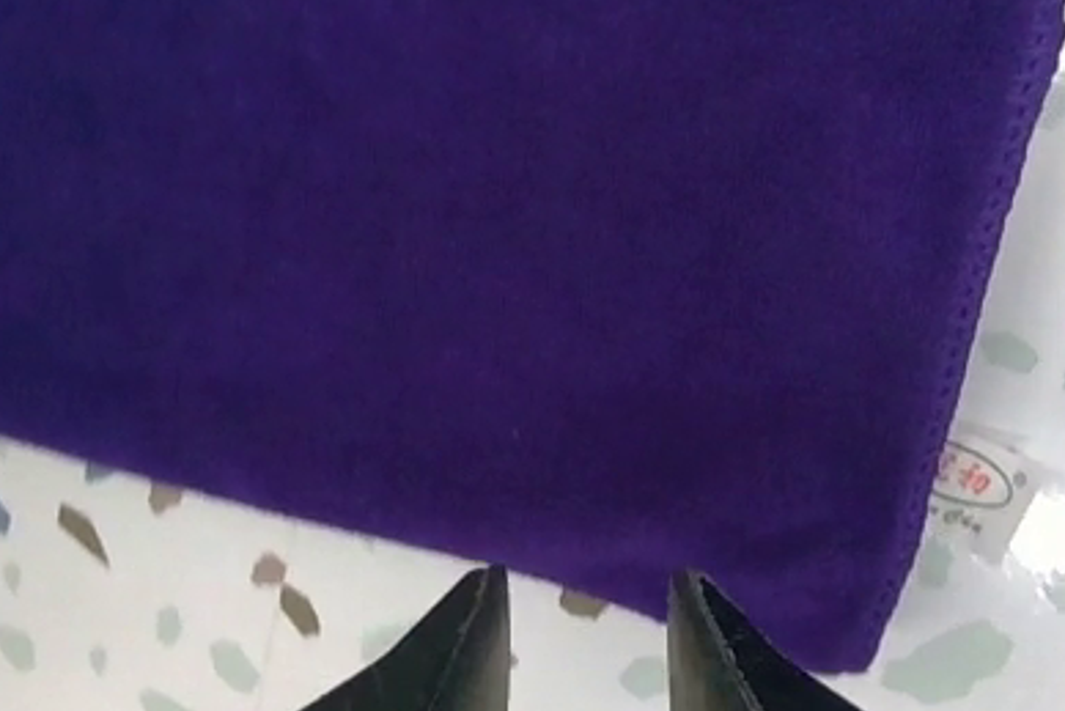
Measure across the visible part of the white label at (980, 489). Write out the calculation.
True size ≈ 2.3 cm
Endpoints: (956, 538), (1005, 440)
Size in pixels = √((1005 − 956)² + (538 − 440)²) = 110 px
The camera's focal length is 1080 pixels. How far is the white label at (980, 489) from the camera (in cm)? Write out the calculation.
Depth = focal length × true size ÷ size in pixels = 1080 × 2.3 ÷ 110 = 22.6 cm
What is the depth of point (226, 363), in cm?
23.8
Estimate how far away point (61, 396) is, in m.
0.253
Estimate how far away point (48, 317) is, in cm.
24.6
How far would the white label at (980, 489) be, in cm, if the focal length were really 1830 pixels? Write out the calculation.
Depth = focal length × true size ÷ size in pixels = 1830 × 2.3 ÷ 110 = 38.3 cm
